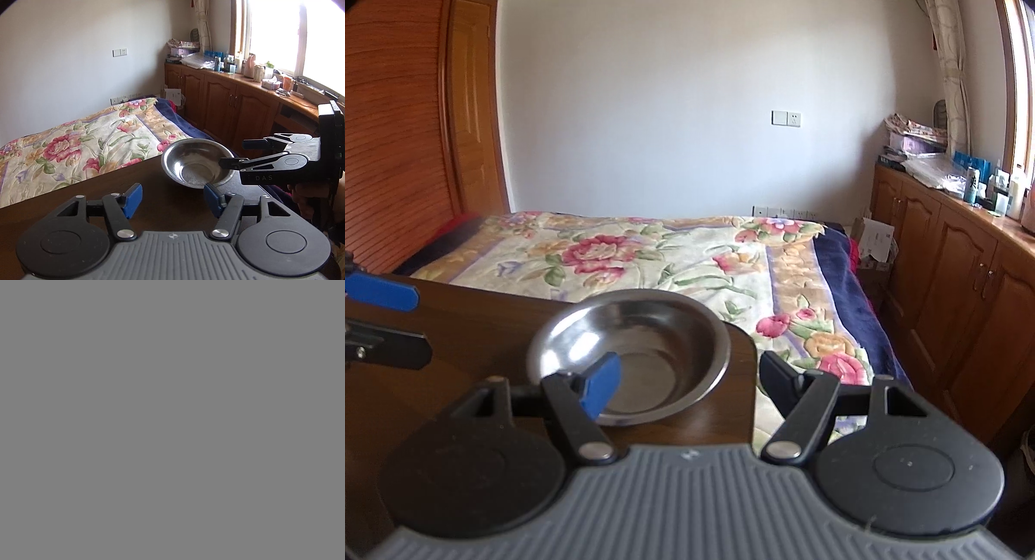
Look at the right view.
### distance from camera to the flowered bed at (647, 254)? Reply in plain English.
About 100.7 cm from the camera.

### distance from camera to the spot at (551, 241)? Reply in plain English.
About 110.1 cm from the camera.

### distance from camera to the spot at (450, 281)? Reply in plain English.
About 79.3 cm from the camera.

### distance from camera to the spot at (707, 301)? Reply in plain English.
About 77.8 cm from the camera.

### distance from camera to the spot at (536, 99)? Reply in plain English.
About 170.4 cm from the camera.

### distance from camera to the spot at (848, 83)? Reply in plain English.
About 142.4 cm from the camera.

### Which sits closer to the camera, the spot at (738, 400) or the spot at (628, 154), in this frame? Reply in plain English.
That's the spot at (738, 400).

### The flowered bed at (647, 254) to the spot at (536, 99), how far? Reply in plain English.
Looks like 163.8 cm.

